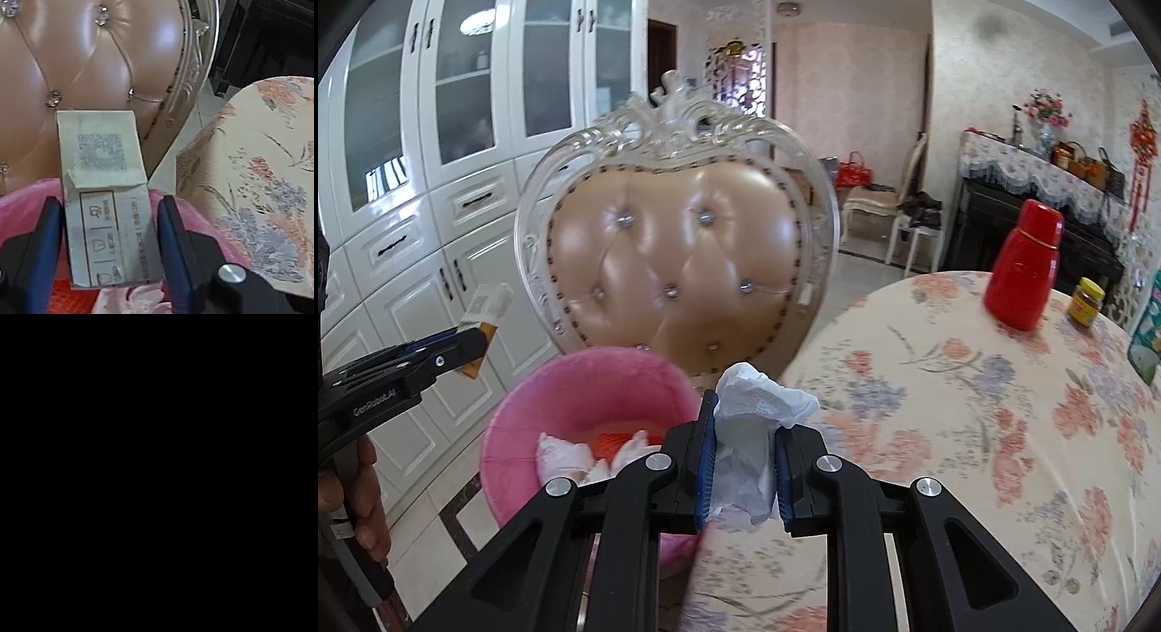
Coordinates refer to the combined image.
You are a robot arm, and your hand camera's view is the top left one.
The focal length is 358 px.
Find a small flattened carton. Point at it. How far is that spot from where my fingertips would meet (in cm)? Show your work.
Where the fingertips would meet: at (109, 213), depth ~ 13.1 cm
Small flattened carton: at (107, 197), depth ~ 12.1 cm
Forward = object depth - fingertip depth = 12.1 - 13.1 = -1.0 cm
Right of the fingertips ~ -0.1 cm
Down from the fingertips ~ -0.8 cm
Distance = sqrt(forward**2 + right**2 + down**2) = sqrt((-1.0)**2 + (-0.1)**2 + (-0.8)**2) = 1.3 cm
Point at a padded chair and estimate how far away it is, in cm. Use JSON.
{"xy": [32, 29], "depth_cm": 41.3}
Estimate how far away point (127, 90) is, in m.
0.51
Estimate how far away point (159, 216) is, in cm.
11.8
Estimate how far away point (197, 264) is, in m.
0.08
